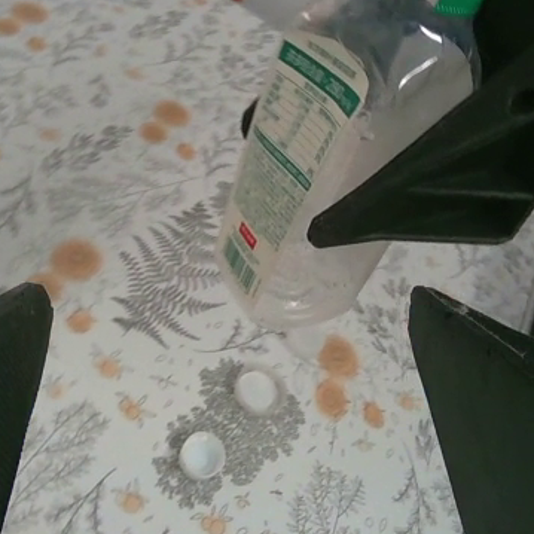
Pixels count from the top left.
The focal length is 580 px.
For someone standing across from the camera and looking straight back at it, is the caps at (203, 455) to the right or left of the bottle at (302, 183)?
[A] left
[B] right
B
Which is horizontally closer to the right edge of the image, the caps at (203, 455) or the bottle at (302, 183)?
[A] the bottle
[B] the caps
A
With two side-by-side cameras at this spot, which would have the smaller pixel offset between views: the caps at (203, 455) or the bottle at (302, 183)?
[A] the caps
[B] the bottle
A
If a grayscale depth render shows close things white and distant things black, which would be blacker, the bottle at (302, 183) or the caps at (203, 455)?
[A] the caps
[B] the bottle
A
